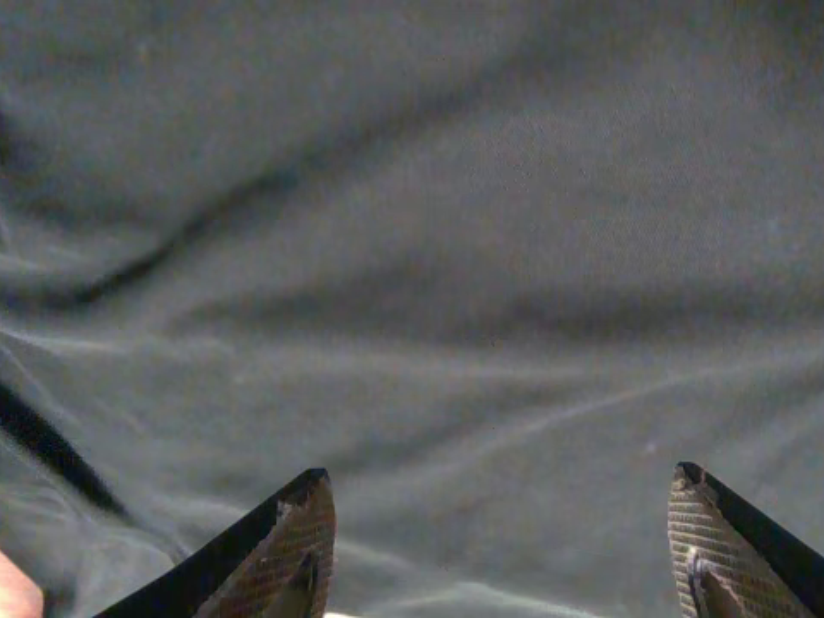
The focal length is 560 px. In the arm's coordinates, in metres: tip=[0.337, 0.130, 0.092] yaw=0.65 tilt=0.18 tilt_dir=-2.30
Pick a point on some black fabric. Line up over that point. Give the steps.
Black fabric: at (490, 254)
Spot straight below the gripper: (555, 272)
Offset right in the image ≈ -0.023 m
Offset up in the image ≈ 0.005 m
Image right, in the arm's axes = (cos(yaw), sin(yaw)) = (cos(0.65), sin(0.65)) = (0.796, 0.605)
Image up, in the arm's axes = (-sin(yaw), cos(yaw)) = (-0.605, 0.796)
Move = offset right · image right + offset up · image up = -0.023 · (0.796, 0.605) + 0.005 · (-0.605, 0.796) = (-0.021, -0.010) m
Goal = tip + move = (0.337, 0.130) + (-0.021, -0.010) = (0.316, 0.120) m
Length of the move = √((-0.021)² + (-0.010)²) = 0.023 m
Lined up already (within 0.02 m)? 0.023 ≥ 0.02, so no
